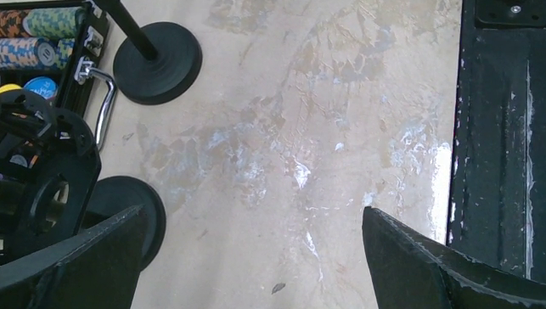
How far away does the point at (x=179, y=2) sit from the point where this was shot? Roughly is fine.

48 cm

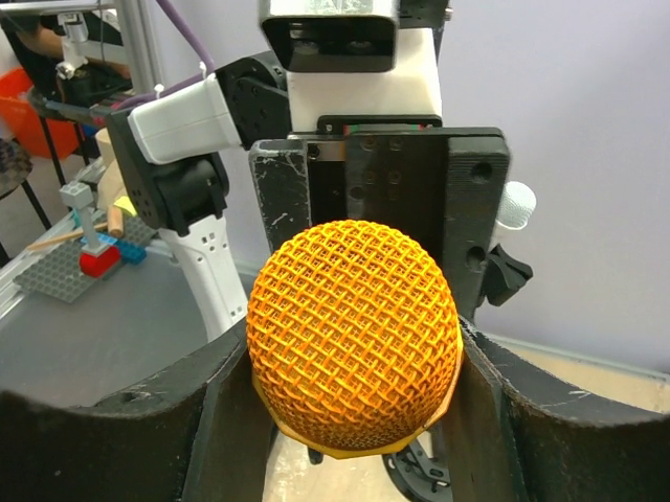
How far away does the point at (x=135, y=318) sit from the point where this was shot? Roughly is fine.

82 cm

